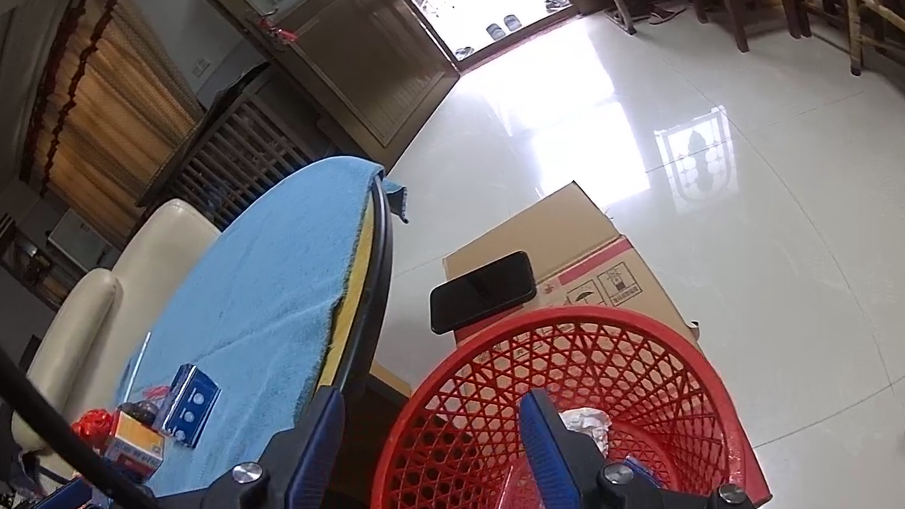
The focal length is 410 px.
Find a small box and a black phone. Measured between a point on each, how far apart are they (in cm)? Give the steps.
Small box: at (137, 446), depth ≈ 38.9 cm
Black phone: at (482, 289), depth ≈ 50.9 cm
Gap across the image ≈ 47.8 cm
Depth gap = 50.9 - 38.9 = 12.0 cm
Straight-line distance = sqrt(gap across the image^2 + depth gap^2) = sqrt(47.8^2 + 12.0^2) = 49.3 cm
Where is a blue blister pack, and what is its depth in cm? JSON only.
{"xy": [191, 405], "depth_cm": 38.1}
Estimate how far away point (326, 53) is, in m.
1.719
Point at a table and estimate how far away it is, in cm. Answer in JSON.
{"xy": [262, 276], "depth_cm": 52.0}
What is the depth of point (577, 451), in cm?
8.5
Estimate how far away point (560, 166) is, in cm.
127.9
